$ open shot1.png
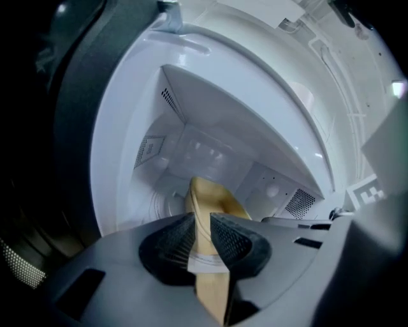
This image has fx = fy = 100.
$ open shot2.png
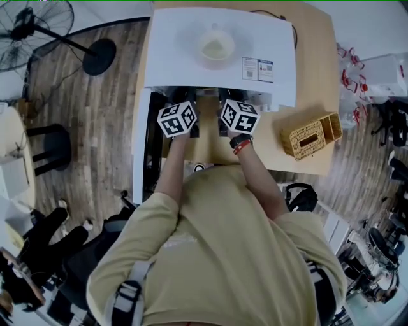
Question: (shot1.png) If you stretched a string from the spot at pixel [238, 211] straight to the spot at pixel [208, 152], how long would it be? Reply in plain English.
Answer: 211 millimetres or so.

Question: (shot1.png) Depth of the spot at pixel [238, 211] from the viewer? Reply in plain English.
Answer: Depth: 174 millimetres.

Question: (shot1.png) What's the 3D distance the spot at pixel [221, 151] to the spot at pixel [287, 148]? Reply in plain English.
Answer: Straight line: 268 millimetres.

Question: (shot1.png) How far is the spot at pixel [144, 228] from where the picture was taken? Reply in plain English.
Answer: It's about 61 millimetres away.

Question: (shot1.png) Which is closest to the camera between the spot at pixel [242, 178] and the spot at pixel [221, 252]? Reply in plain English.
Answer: The spot at pixel [221, 252], I think.

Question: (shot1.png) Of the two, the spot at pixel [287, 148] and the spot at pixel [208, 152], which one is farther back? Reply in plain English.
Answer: I'd go with the spot at pixel [208, 152].

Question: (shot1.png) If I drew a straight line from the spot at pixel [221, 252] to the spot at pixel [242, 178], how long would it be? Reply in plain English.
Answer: I'd say 331 millimetres.

